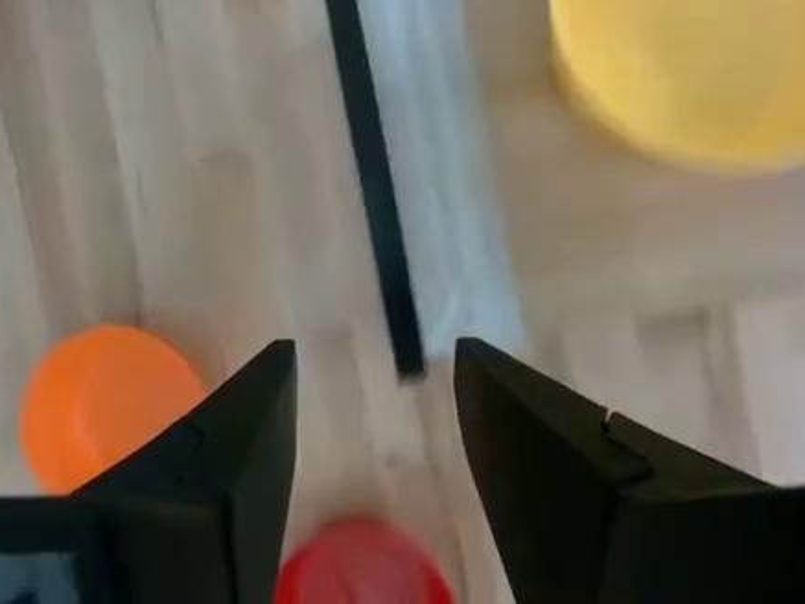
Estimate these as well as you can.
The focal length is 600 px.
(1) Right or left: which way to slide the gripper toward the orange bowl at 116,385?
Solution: Left
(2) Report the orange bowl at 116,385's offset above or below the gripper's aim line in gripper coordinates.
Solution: Down 15.6 cm
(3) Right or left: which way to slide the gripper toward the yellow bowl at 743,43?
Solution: Right
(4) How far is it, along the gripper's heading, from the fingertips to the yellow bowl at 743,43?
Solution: Approx. 15.6 cm
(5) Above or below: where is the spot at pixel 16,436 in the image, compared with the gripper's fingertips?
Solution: Below
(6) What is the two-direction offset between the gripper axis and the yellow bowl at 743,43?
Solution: Right 15.1 cm, up 5.8 cm
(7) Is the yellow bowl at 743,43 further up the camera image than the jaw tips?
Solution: Yes
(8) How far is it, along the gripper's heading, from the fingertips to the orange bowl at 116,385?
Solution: Approx. 25.3 cm
